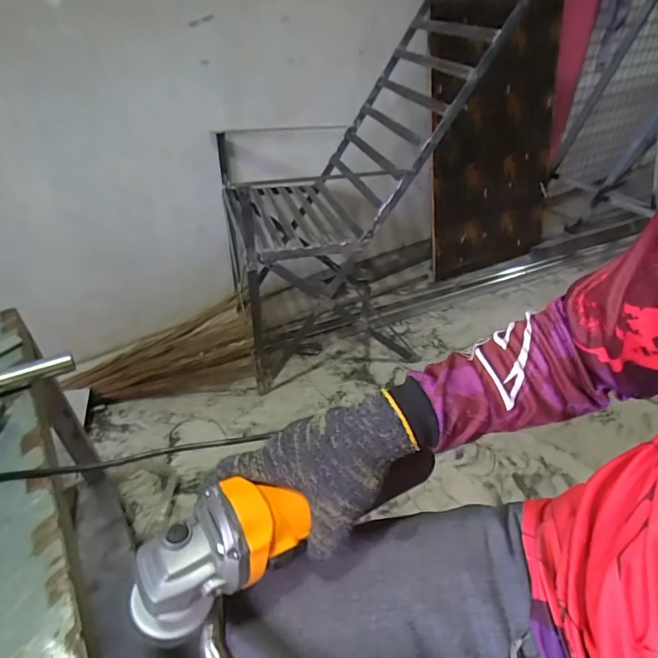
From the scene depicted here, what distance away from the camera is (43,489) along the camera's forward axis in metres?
0.452

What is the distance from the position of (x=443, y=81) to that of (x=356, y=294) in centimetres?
71.4

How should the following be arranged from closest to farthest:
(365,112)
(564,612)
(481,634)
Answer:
(564,612), (481,634), (365,112)

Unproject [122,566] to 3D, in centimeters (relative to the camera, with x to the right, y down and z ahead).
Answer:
(-33.8, 39.3, 77.3)

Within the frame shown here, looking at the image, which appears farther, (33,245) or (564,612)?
(33,245)

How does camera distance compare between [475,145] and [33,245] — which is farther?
[475,145]

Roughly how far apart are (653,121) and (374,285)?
109.1 cm

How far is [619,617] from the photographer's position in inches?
9.98

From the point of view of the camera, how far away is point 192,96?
116.0 cm

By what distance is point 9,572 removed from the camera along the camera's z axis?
391 mm

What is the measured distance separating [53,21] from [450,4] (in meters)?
0.913

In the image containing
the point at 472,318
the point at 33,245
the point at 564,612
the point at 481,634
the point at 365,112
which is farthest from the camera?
the point at 472,318

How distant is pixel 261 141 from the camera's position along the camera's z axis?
4.349ft

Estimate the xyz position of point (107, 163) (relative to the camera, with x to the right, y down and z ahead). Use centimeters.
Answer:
(-53.5, -40.3, 116.2)

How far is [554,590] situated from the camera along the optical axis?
0.314m

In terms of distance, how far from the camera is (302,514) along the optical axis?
359mm

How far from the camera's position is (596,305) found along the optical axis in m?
0.336

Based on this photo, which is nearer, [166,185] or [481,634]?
[481,634]

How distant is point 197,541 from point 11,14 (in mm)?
1095

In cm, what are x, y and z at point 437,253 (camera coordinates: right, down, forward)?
(39.8, -27.1, 165.9)

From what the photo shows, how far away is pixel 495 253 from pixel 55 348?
4.925ft

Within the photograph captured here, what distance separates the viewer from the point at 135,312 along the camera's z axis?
4.618ft

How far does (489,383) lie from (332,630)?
0.232m
